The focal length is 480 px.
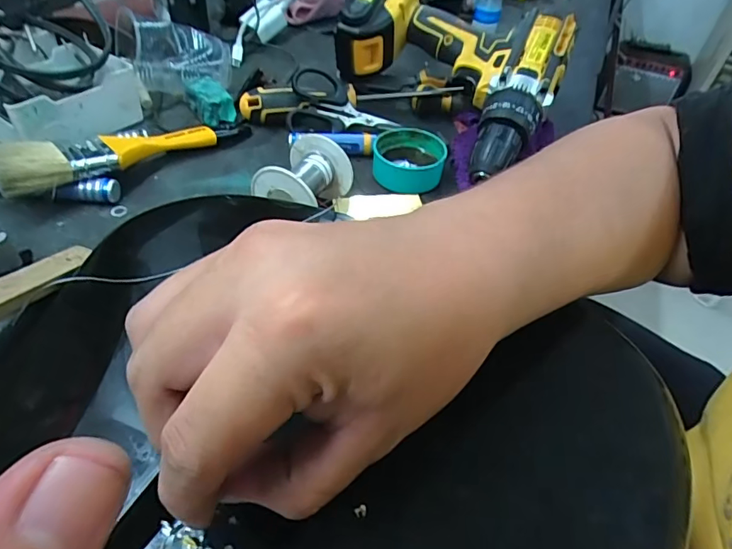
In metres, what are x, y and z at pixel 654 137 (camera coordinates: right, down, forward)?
(0.184, -0.087, 0.307)

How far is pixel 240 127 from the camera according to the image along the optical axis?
44.5cm

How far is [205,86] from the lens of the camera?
449mm

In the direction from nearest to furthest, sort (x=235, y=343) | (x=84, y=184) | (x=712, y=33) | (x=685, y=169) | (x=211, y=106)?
(x=235, y=343) < (x=685, y=169) < (x=84, y=184) < (x=211, y=106) < (x=712, y=33)

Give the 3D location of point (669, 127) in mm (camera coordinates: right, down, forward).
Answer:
(199, -97, 317)

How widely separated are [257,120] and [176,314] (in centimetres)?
34.2

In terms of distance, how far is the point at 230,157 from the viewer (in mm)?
415

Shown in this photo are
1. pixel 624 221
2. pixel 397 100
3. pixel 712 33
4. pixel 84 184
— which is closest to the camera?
pixel 624 221

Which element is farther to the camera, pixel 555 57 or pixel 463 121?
pixel 463 121

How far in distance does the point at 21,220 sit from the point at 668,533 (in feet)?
1.551

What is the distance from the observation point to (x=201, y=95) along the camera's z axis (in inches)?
17.35

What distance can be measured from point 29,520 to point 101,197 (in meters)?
0.322

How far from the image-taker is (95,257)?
29.6 centimetres

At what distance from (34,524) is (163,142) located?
365 millimetres

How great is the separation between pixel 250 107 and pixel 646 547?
450 mm

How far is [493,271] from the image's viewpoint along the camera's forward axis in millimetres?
180

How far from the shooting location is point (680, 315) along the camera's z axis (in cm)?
52.3

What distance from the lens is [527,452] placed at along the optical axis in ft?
1.138

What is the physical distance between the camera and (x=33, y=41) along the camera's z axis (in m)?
0.413

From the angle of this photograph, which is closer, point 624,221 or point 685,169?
point 624,221

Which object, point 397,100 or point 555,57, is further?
point 397,100

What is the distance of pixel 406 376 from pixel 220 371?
0.054m

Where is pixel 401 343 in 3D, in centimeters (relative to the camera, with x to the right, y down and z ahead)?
(1.0, 2.0, 14.4)
